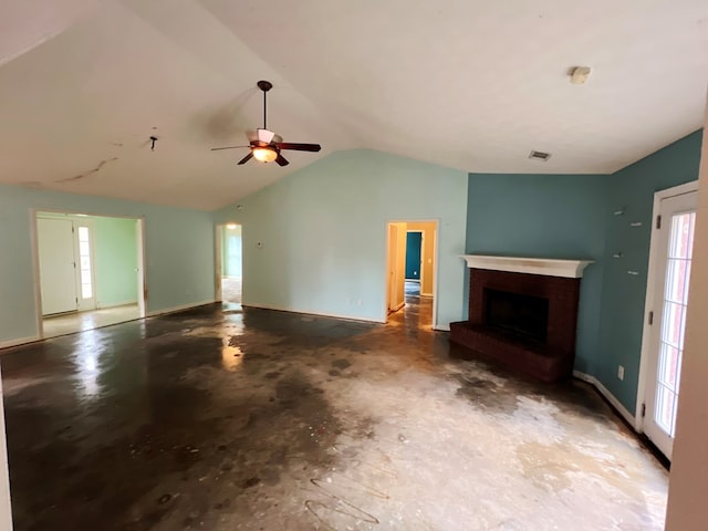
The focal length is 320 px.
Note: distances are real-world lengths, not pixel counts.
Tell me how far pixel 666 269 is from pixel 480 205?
278 centimetres

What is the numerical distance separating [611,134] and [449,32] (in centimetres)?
179

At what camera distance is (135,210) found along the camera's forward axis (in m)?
6.08

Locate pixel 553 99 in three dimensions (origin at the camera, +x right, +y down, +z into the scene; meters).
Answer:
(1.44, -1.20, 2.32)

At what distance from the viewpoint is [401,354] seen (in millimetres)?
4516

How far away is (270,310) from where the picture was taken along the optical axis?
7.24m

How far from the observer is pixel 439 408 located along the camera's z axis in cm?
307

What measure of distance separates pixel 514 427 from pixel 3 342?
21.5 feet

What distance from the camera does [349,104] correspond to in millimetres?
3506

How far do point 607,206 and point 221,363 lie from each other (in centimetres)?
505

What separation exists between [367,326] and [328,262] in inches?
61.7

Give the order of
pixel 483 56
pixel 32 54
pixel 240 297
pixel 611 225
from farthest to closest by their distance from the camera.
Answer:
1. pixel 240 297
2. pixel 611 225
3. pixel 32 54
4. pixel 483 56

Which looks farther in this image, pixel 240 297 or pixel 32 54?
pixel 240 297

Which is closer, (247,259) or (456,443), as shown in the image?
(456,443)

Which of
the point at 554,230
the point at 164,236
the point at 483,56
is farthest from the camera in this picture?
the point at 164,236

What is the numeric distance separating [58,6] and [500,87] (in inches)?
117

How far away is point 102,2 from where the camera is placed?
229 centimetres

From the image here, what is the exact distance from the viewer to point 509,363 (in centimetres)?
414

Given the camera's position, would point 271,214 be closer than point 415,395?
No

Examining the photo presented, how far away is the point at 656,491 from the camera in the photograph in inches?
82.4

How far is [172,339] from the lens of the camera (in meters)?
5.08

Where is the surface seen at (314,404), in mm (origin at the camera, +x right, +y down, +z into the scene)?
(-381, 1346, 3127)

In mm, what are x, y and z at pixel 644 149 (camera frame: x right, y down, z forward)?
(2539, -1011, 2820)
